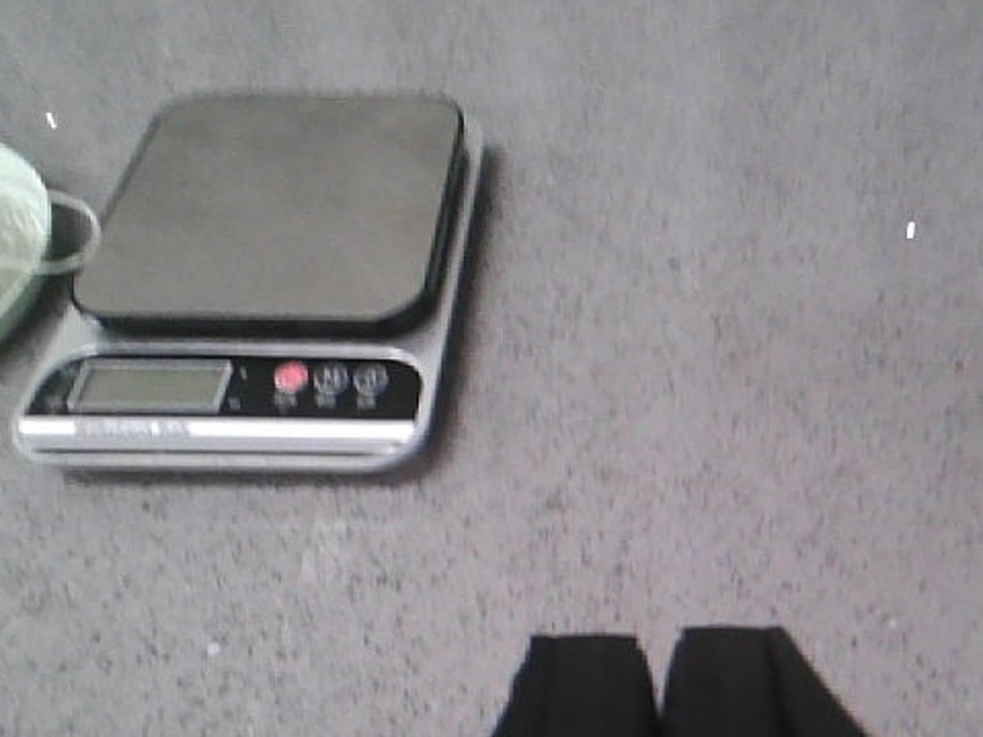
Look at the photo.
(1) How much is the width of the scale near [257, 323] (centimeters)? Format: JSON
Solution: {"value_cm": 14.0}
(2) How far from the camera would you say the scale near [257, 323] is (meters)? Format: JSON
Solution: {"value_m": 0.377}
